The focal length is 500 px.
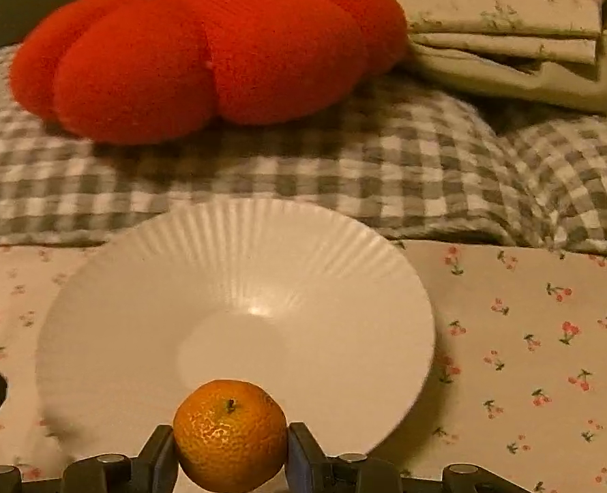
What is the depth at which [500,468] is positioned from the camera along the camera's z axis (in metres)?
0.224

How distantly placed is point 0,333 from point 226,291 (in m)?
0.161

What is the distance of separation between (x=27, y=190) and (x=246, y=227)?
19.5 centimetres

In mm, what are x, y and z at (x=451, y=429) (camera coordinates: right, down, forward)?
(79, 92, 245)

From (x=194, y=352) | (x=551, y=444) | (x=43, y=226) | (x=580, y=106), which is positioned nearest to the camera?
(x=551, y=444)

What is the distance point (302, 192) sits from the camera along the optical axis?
36.2cm

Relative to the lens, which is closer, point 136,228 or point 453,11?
point 136,228

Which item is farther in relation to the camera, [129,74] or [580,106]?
[580,106]

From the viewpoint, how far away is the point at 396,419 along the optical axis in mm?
206

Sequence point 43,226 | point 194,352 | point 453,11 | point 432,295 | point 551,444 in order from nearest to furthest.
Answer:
point 551,444, point 194,352, point 432,295, point 43,226, point 453,11

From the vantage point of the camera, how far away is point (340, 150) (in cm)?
38.1

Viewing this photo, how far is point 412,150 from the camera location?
15.14 inches

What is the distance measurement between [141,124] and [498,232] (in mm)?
256

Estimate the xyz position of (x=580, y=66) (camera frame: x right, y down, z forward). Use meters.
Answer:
(0.267, -0.177, 0.414)

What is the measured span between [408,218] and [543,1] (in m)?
0.299

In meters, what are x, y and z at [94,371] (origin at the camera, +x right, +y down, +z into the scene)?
(-0.112, 0.066, 0.252)

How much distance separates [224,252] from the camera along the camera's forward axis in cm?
32.6

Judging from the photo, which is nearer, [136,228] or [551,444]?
[551,444]

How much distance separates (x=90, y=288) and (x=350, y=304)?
0.508 feet

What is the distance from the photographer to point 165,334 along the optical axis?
0.290 meters

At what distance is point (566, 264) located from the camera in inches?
12.38

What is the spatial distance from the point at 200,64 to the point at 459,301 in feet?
0.762

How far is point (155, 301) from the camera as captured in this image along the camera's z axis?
0.301 metres
